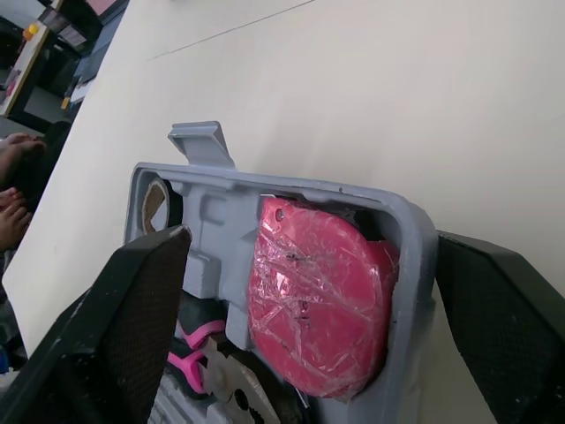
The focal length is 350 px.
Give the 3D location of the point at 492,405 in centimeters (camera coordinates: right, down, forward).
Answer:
(4.3, 3.9, 7.0)

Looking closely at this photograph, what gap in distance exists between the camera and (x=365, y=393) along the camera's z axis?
95mm

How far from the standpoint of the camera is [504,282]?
0.065 metres

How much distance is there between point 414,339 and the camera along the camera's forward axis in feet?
0.273

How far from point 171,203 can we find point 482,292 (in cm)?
15.0

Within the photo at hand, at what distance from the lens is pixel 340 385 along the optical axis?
94mm

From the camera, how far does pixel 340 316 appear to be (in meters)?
0.095

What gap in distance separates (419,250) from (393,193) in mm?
15

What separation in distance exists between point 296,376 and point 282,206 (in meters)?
0.052

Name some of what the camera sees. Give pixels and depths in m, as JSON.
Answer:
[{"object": "tool case", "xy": [416, 234], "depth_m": 0.078}, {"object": "pink tape measure", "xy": [319, 297], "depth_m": 0.096}]

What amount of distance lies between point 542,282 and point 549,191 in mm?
71

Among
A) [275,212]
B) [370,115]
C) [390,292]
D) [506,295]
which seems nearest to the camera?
[506,295]

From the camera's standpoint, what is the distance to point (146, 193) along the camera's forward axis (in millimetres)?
197

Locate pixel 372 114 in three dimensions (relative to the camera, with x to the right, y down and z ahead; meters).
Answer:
(0.048, -0.054, 0.187)

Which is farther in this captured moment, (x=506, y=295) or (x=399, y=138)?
(x=399, y=138)

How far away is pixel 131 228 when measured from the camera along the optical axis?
0.673 ft

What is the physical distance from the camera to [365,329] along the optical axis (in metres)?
0.088

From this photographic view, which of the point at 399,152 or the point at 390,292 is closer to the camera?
the point at 390,292
